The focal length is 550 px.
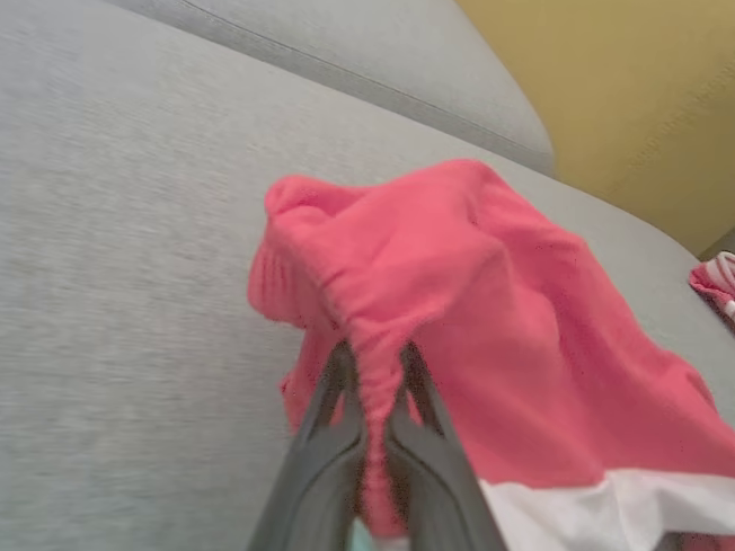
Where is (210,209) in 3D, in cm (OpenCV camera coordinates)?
(-5.9, -2.5, 21.0)

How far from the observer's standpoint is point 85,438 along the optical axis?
0.133 metres

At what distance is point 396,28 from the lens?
2.049 ft

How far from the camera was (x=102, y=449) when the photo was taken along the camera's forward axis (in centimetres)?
13.3

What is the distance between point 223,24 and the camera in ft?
1.598

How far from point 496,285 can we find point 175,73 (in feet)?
0.722

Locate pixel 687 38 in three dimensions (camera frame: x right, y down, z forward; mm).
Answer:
(386, -287, 670)

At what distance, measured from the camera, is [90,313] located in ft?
0.512

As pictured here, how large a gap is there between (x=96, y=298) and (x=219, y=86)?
16.4cm

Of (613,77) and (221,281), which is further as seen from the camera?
(613,77)

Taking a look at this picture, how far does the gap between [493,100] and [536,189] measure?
0.893 feet

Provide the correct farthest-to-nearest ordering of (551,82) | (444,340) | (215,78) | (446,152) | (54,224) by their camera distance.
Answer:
(551,82), (446,152), (215,78), (54,224), (444,340)

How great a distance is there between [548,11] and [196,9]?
605mm

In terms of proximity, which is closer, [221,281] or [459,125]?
[221,281]

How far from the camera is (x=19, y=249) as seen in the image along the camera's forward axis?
15.9 centimetres

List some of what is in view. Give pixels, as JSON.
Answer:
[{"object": "garment", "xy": [507, 331]}]

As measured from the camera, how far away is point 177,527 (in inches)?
5.14

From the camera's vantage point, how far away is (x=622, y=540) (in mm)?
148
